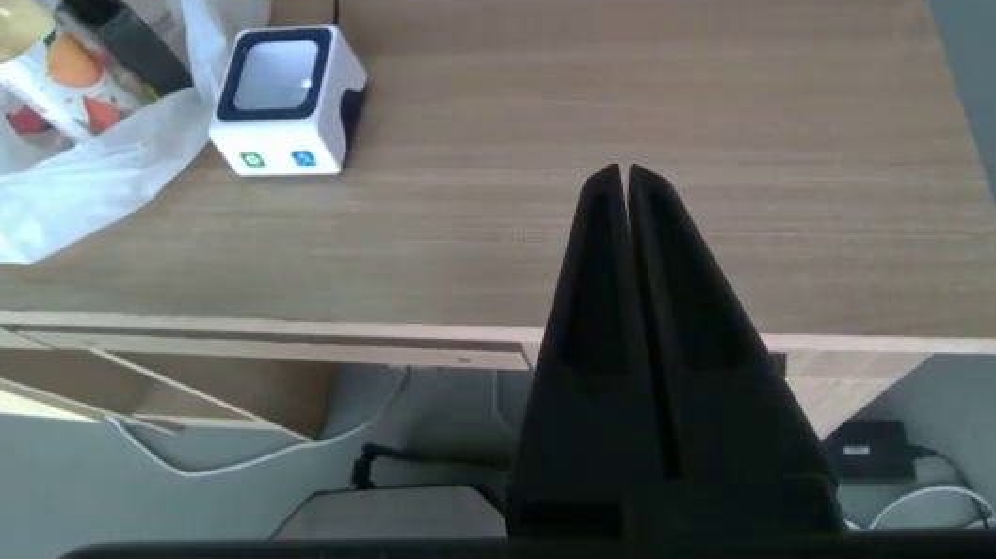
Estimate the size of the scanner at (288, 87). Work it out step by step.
Physical span ~ 12.3 cm
Edge pixels: (288, 27), (288, 175)
Span in pixels = 175 - 27 = 148 px
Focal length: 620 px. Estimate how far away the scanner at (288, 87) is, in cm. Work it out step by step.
Distance = focal length * physical span / span in pixels = 620 * 12.3 / 148 = 51.5 cm
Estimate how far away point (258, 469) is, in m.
1.060
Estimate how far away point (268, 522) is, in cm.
102.3
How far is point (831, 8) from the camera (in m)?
0.542
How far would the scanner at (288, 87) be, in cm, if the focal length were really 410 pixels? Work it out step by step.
Distance = focal length * physical span / span in pixels = 410 * 12.3 / 148 = 34.1 cm
